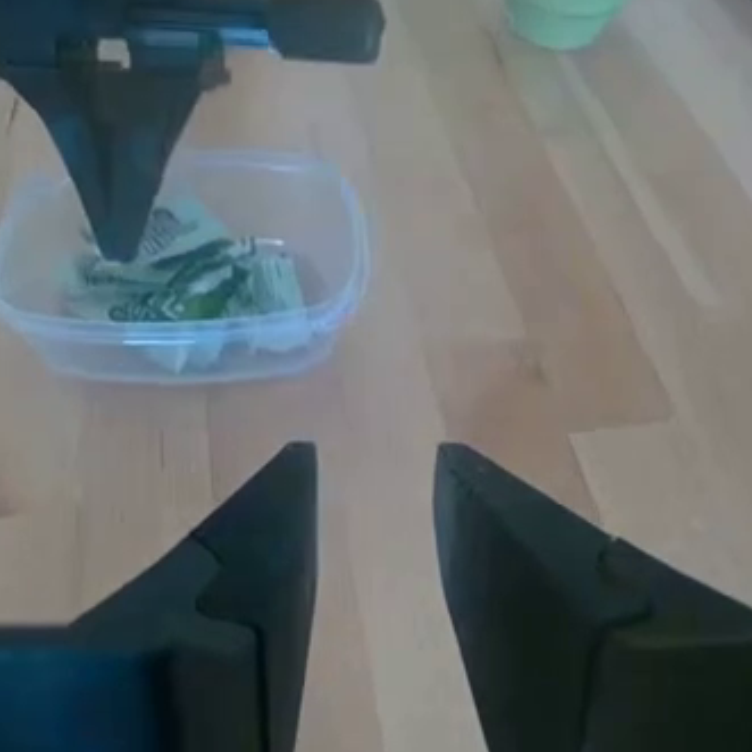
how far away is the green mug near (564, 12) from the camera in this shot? It's about 430 millimeters away.
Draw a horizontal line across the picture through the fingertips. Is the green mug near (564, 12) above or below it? The green mug near (564, 12) appears above the fingertips in the picture.
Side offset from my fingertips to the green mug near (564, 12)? 142 millimeters to the right, roughly.
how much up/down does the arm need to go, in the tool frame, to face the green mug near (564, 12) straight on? 99 millimeters up in the tool frame.
